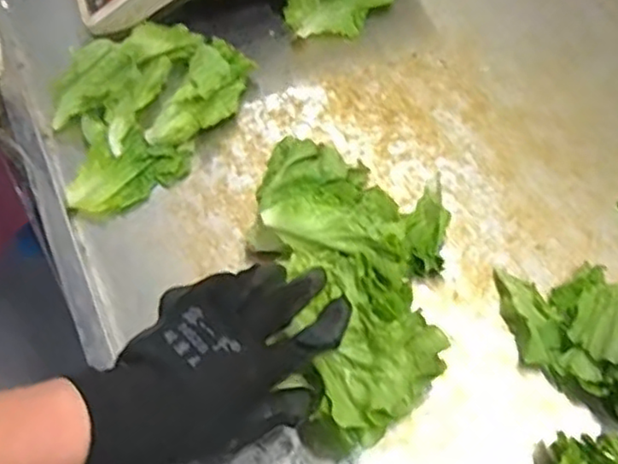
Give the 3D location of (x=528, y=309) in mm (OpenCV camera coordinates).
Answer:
(166, 59, 499)

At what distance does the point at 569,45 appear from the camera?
631 mm

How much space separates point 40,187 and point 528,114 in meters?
0.428

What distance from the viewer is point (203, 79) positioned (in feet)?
1.880

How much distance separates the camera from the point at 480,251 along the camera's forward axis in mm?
543

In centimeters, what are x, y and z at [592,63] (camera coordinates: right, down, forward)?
(27.1, -16.1, 62.2)

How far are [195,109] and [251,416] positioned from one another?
0.284 metres

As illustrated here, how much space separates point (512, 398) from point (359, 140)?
0.826ft

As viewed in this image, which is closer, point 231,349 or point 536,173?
point 231,349

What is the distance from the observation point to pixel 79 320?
510 mm

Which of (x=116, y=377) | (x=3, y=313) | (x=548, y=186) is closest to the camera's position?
(x=116, y=377)

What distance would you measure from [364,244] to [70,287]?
0.225 metres

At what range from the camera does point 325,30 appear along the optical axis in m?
0.637

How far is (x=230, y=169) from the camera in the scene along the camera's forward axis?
0.584 meters

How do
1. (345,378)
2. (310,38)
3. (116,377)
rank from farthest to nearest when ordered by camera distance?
(310,38), (345,378), (116,377)

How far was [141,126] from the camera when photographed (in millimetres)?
594

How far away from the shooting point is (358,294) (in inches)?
18.23

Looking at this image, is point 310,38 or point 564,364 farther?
point 310,38

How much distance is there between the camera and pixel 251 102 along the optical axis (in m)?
0.613

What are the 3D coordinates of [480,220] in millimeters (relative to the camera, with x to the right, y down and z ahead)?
(144, -9, 556)

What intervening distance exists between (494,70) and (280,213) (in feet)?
0.908

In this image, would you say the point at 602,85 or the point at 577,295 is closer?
the point at 577,295

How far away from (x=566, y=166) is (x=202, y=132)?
322mm
